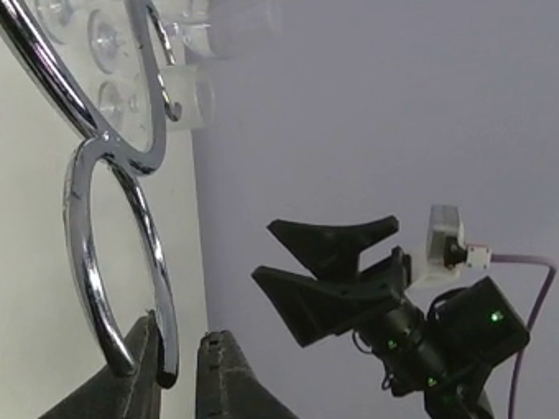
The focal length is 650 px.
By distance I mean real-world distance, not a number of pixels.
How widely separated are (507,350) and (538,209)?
1.225ft

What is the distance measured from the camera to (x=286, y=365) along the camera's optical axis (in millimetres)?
999

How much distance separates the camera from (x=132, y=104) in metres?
0.759

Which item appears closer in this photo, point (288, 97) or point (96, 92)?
point (96, 92)

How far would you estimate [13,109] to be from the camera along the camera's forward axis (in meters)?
0.537

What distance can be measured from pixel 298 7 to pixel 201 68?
1.153ft

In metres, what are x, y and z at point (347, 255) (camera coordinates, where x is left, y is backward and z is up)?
(-0.066, -0.645, -0.046)

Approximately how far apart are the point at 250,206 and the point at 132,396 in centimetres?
91.0

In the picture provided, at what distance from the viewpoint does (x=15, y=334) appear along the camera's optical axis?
1.664ft

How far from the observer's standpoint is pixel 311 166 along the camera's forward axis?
3.242 feet

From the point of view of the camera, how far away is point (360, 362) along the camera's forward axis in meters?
0.977

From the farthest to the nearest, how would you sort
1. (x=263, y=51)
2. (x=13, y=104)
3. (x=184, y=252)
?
1. (x=263, y=51)
2. (x=184, y=252)
3. (x=13, y=104)

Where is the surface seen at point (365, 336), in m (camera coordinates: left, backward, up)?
(-0.079, -0.597, -0.117)

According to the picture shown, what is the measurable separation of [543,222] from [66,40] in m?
0.664

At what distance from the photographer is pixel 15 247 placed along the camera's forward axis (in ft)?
1.704

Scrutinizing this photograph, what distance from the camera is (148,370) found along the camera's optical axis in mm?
109

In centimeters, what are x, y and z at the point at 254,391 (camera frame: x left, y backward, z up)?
(0.4, -9.8, -2.8)

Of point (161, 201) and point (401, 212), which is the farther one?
point (401, 212)

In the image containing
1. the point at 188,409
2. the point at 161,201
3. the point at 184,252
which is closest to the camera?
the point at 188,409

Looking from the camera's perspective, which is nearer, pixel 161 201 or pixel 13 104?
pixel 13 104

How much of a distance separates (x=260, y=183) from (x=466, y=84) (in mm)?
325

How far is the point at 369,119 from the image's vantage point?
0.973m

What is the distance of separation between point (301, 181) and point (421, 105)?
0.203 m
